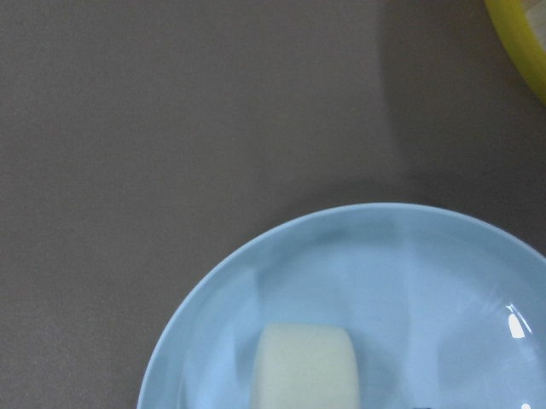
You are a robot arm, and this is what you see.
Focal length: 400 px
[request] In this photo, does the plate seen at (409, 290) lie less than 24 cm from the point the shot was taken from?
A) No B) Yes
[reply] B
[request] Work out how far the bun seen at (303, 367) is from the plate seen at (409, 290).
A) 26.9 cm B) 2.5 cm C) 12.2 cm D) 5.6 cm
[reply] D
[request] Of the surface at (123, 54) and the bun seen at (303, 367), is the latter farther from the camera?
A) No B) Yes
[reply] A
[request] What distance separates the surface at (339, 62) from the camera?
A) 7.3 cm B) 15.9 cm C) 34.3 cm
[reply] B
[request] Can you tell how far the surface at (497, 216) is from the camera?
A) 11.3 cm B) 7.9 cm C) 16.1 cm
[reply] C
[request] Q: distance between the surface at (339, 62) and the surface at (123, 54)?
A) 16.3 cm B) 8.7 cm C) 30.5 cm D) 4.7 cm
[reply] B
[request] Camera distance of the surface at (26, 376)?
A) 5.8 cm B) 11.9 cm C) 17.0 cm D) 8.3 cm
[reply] C
